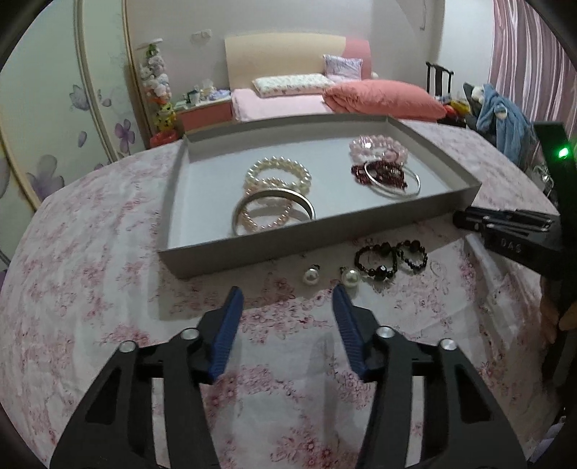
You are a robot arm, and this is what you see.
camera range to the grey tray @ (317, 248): 6.8 inches
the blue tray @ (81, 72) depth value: not in frame
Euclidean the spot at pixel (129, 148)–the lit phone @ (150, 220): lit phone not visible
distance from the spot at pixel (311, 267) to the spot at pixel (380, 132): 11.2 inches
